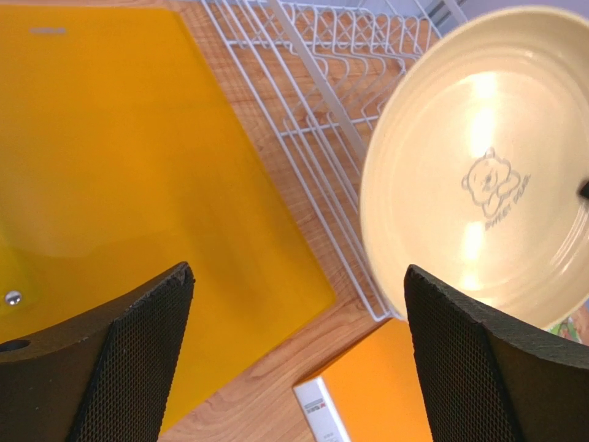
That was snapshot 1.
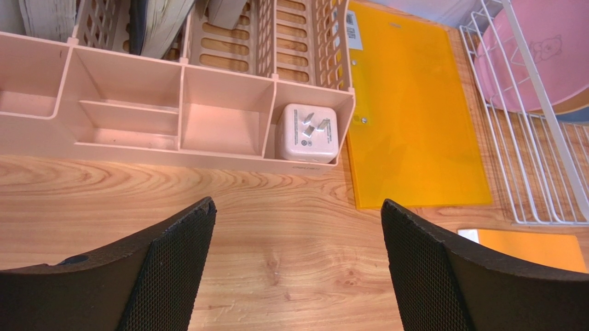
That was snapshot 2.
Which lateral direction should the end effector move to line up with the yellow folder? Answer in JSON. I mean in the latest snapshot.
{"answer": "right"}
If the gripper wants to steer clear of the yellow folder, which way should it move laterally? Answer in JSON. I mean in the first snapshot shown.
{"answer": "right"}
